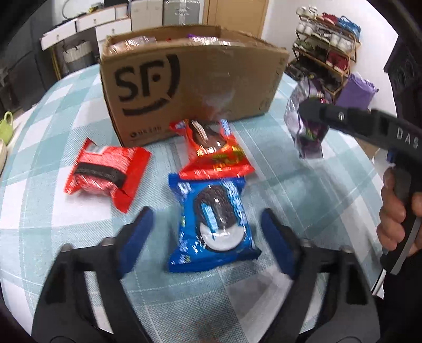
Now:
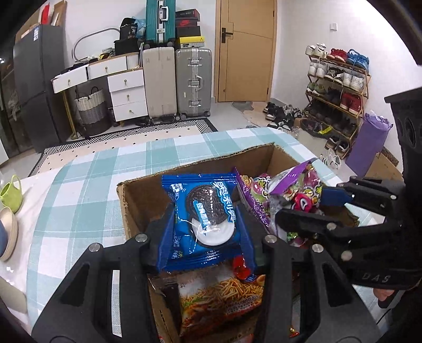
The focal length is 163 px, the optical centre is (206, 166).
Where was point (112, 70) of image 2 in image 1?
[101, 21]
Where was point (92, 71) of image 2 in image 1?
[80, 24]
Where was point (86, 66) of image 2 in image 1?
[75, 20]
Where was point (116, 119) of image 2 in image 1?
hidden
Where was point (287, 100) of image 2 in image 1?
hidden
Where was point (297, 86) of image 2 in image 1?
[285, 42]
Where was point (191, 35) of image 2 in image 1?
out of view
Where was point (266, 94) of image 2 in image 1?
hidden
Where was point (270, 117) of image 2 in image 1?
hidden
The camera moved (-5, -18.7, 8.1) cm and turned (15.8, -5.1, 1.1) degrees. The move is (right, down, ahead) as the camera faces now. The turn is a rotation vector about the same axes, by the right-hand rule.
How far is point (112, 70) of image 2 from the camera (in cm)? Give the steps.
Match in image 1: (101, 21)
Lens distortion: too large to triangulate
Depth ~ 127.1 cm
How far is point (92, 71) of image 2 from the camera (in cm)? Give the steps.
Match in image 1: (80, 24)
Lens distortion: too large to triangulate
Depth ~ 115.8 cm
